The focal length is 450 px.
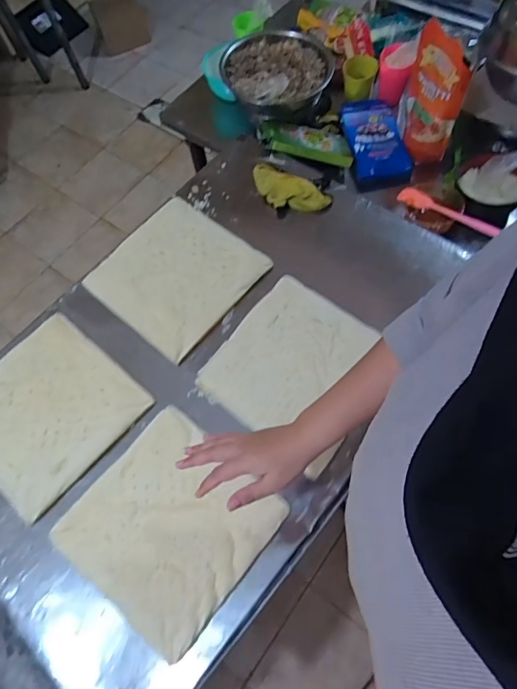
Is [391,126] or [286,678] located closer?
[391,126]

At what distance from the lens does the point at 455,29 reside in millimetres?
1088

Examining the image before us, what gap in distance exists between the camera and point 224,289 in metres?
0.81

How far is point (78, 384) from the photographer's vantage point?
738mm

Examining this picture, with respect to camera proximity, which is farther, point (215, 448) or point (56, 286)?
point (56, 286)

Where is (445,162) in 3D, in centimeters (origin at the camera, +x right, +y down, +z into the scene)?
(42.0, -40.9, 101.3)

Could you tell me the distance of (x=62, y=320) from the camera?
79.5 centimetres

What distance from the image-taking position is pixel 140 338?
0.77 m

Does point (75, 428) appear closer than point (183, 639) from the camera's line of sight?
No

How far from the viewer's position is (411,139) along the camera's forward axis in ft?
3.17

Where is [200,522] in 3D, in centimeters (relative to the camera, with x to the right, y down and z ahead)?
(-8.1, 25.1, 63.6)

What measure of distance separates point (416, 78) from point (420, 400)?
0.82m

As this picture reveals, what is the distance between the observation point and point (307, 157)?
0.94 metres

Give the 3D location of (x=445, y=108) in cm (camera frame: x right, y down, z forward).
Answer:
(35.4, -44.6, 85.2)

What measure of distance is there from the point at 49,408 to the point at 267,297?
1.308ft

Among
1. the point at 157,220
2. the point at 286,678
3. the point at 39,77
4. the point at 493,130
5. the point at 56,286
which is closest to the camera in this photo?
the point at 157,220

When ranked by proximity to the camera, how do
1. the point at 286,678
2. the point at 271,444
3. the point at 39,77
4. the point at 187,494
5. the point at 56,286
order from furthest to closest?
the point at 39,77 → the point at 56,286 → the point at 286,678 → the point at 187,494 → the point at 271,444

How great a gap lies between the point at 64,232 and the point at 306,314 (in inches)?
58.91

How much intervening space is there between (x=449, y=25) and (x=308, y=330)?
0.89 m

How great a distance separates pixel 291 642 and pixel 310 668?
3.03 inches

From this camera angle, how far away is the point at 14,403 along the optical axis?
71.8cm

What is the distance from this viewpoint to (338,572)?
1.26 metres

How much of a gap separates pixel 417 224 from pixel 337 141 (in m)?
0.27
